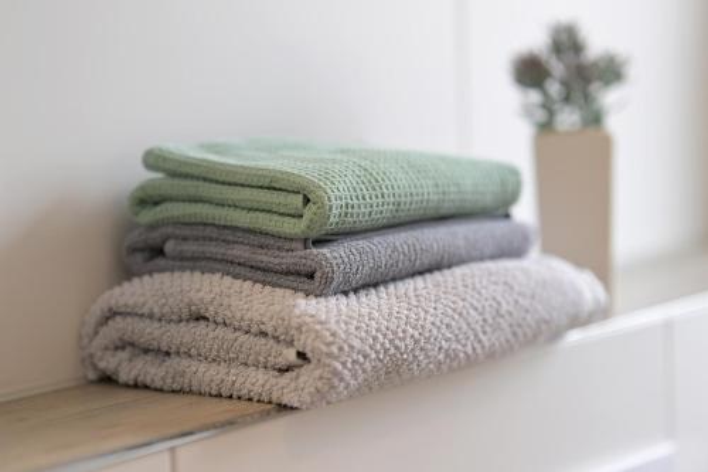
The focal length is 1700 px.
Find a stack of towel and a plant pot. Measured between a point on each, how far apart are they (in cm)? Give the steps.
Stack of towel: at (324, 272), depth ≈ 112.1 cm
Plant pot: at (577, 197), depth ≈ 144.3 cm
Offset across the image ≈ 21.6 cm
Depth offset = 144.3 - 112.1 = 32.2 cm
Distance = sqrt(offset across the image^2 + depth offset^2) = sqrt(21.6^2 + 32.2^2) = 38.8 cm
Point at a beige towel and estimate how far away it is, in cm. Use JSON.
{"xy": [329, 329], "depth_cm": 108.9}
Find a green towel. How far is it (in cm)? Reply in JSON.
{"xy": [315, 187], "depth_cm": 112.5}
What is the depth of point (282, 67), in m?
1.36
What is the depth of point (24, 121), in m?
1.19
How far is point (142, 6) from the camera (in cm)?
125.5
